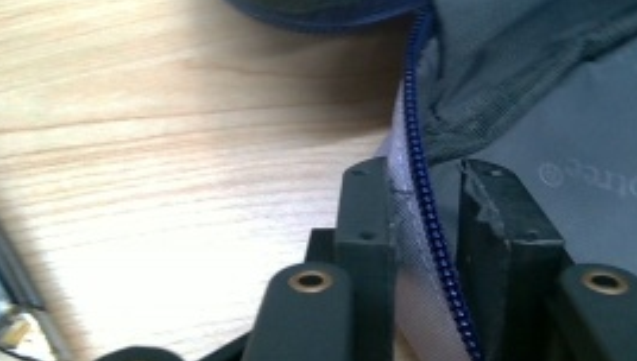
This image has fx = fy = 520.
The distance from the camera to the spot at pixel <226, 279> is 127 mm.
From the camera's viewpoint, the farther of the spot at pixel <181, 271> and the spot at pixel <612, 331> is the spot at pixel <181, 271>.
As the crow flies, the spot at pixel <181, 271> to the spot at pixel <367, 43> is 81 mm.
